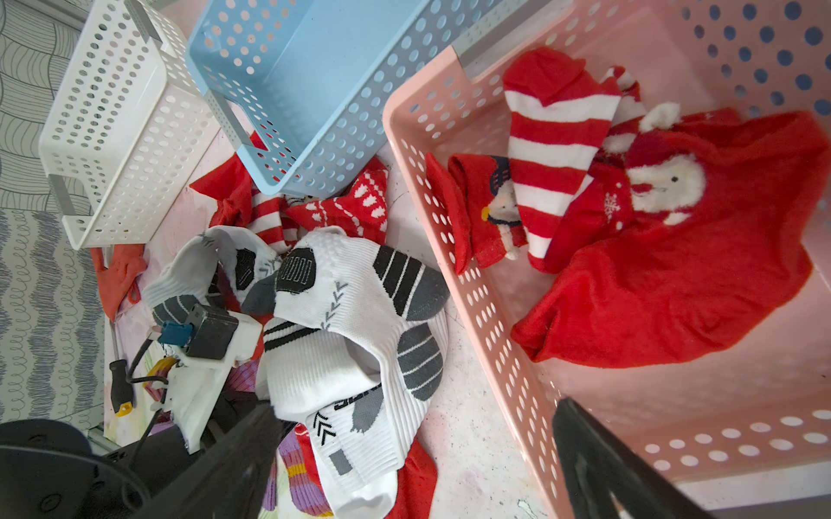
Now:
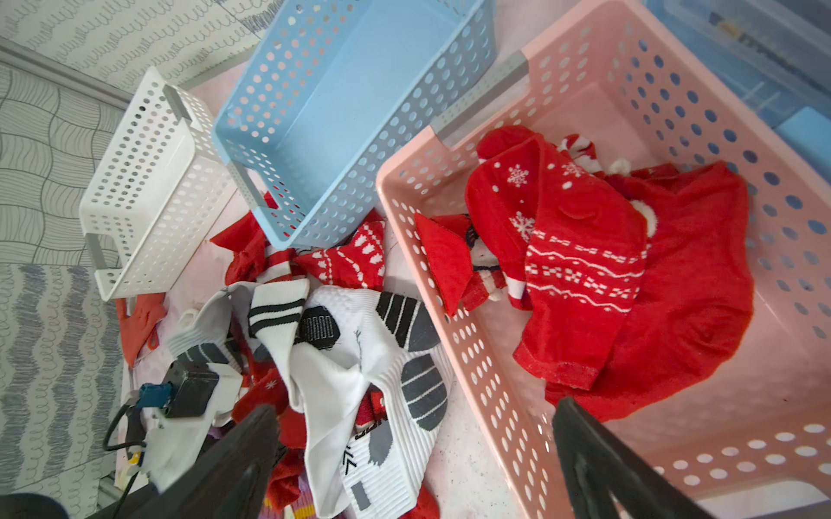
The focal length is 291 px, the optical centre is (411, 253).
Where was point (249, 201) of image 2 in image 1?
[232, 138]
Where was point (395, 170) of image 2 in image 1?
[406, 102]
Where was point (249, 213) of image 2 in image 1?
[234, 155]
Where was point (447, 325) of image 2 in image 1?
[460, 284]
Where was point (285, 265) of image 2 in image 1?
[274, 216]
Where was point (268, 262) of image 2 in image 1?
[255, 212]
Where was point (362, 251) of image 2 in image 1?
[363, 203]
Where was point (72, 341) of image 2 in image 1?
[46, 293]
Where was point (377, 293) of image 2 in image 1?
[375, 249]
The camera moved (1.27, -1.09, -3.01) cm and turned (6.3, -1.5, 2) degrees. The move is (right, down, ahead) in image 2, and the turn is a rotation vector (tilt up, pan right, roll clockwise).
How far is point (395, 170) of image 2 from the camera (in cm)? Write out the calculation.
In image 1: (406, 102)
Lens distortion: small, but non-square pixels can throw off triangulation
Depth by eye: about 24.9 cm
